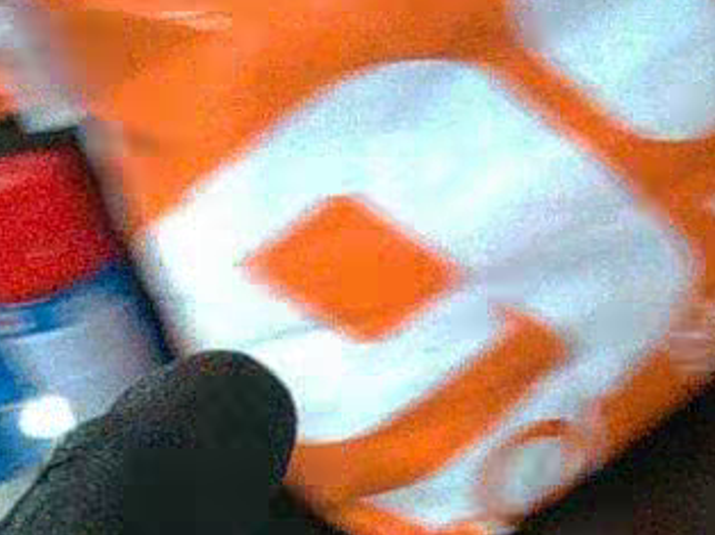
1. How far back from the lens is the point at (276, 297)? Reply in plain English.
Depth: 36 cm.
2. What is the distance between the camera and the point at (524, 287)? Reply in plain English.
Around 36 cm.
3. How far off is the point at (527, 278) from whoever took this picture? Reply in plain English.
Close to 36 cm.
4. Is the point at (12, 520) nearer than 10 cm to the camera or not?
yes
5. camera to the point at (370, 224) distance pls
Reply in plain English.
Roughly 34 cm from the viewpoint.
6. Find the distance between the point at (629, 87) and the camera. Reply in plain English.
Somewhere near 35 cm.
